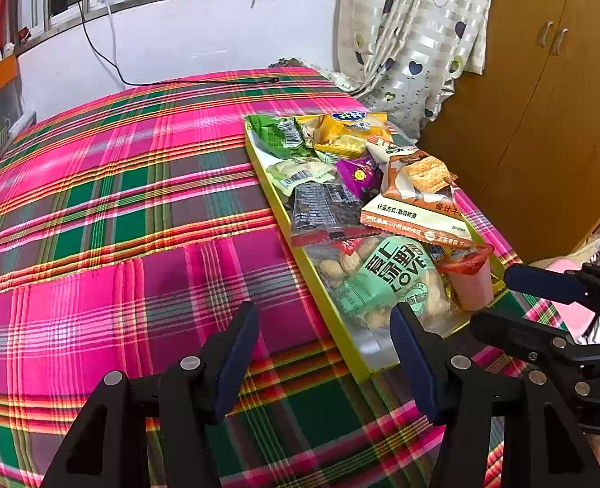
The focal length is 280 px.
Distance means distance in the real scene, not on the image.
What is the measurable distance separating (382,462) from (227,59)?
0.894 metres

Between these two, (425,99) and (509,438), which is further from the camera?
(425,99)

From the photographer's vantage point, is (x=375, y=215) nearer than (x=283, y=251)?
Yes

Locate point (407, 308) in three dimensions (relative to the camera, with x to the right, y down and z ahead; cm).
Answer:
(4.4, 2.7, 10.7)

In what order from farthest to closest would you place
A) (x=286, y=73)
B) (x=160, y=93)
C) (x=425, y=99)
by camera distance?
1. (x=425, y=99)
2. (x=286, y=73)
3. (x=160, y=93)

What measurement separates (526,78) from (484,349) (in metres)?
0.879

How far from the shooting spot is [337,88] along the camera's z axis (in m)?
0.499

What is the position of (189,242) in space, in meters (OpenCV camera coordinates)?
(-0.093, -0.001, 0.221)

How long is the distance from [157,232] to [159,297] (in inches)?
2.63

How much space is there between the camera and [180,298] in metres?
0.189

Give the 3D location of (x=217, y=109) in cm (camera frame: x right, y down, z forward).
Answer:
(-13.2, -20.8, 38.7)

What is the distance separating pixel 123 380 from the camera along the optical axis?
6.6 cm

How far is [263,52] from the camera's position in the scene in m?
0.676

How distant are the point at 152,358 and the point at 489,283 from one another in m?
0.243

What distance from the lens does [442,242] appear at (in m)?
0.179

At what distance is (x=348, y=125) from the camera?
0.268 meters

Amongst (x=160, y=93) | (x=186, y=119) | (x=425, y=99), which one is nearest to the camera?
(x=186, y=119)

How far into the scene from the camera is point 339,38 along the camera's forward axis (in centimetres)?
65.8

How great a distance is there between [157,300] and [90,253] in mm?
93

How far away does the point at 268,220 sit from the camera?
0.245 meters

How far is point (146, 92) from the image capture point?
0.443m

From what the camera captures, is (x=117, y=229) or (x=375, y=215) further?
(x=117, y=229)

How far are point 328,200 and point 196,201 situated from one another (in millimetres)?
131
